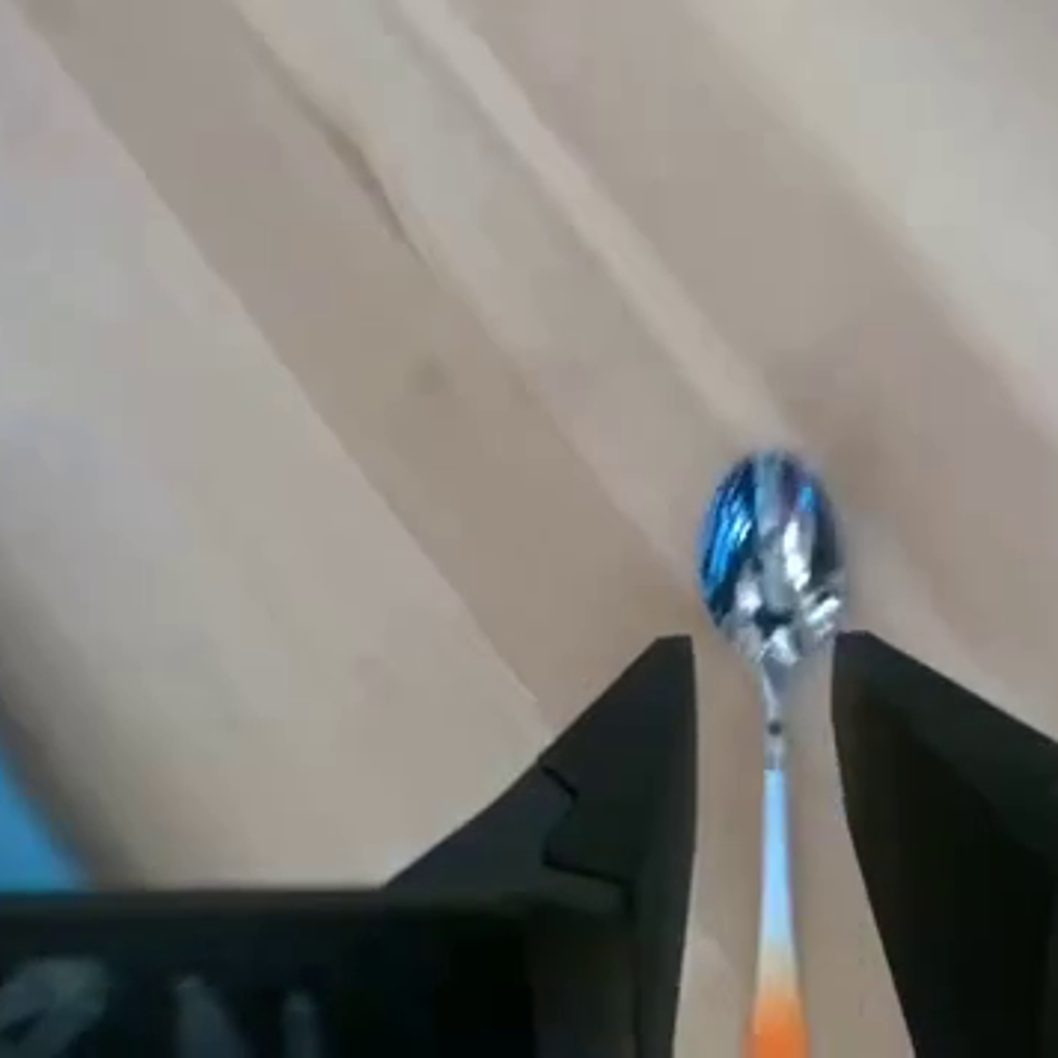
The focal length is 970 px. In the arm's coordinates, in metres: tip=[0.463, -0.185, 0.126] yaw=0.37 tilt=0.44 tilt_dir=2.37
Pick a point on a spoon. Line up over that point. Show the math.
Spoon: at (771, 572)
Spot straight below the gripper: (815, 619)
Offset right in the image ≈ -0.010 m
Offset up in the image ≈ 0.011 m
Image right, in the arm's axes = (cos(yaw), sin(yaw)) = (cos(0.37), sin(0.37)) = (0.932, 0.362)
Image up, in the arm's axes = (-sin(yaw), cos(yaw)) = (-0.362, 0.932)
Move = offset right × image right + offset up × image up = -0.010 × (0.932, 0.362) + 0.011 × (-0.362, 0.932) = (-0.013, 0.007) m
New position = tip + move = (0.463, -0.185) + (-0.013, 0.007) = (0.450, -0.178) m
Length of the move = √((-0.013)² + 0.007²) = 0.015 m
Lined up already (within 0.02 m)? 0.015 < 0.02, so yes
